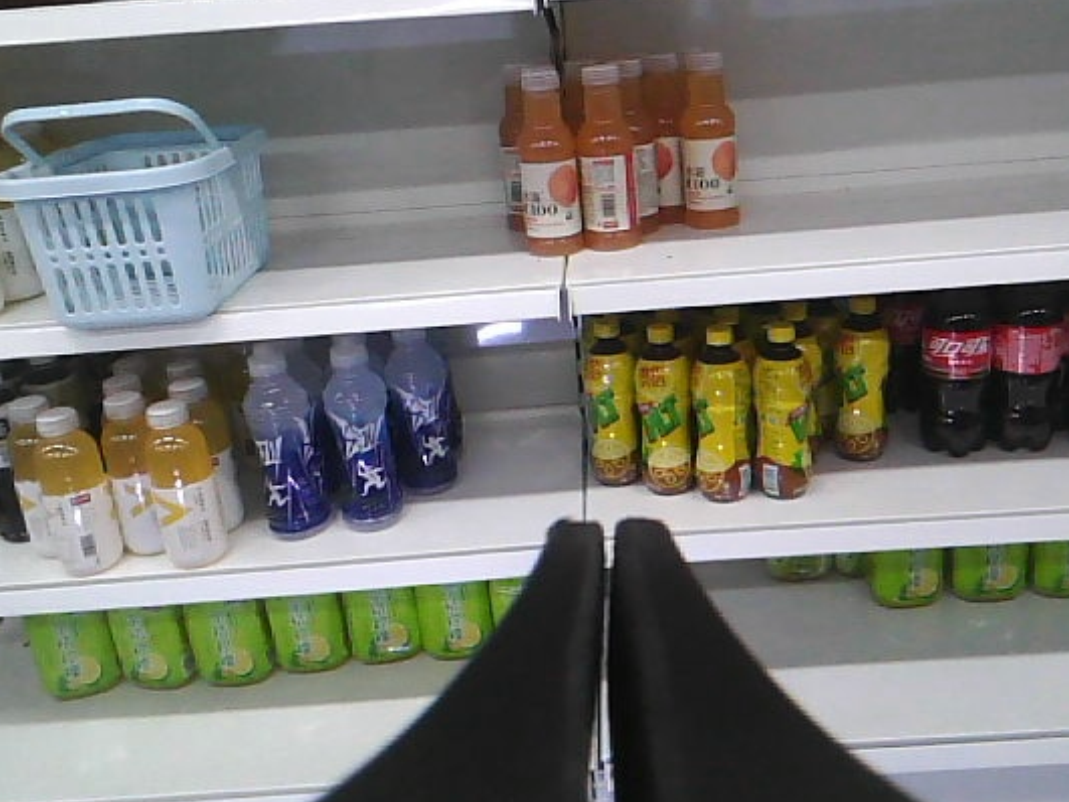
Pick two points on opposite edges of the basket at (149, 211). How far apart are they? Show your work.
Physical size: about 24.9 cm
Opposite edges: (21, 215), (265, 209)
Apparent size = sqrt((265 - 21)^2 + (215 - 209)^2) = 244 px
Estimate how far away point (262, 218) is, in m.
1.13
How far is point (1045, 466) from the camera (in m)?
1.17
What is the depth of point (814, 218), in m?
1.16
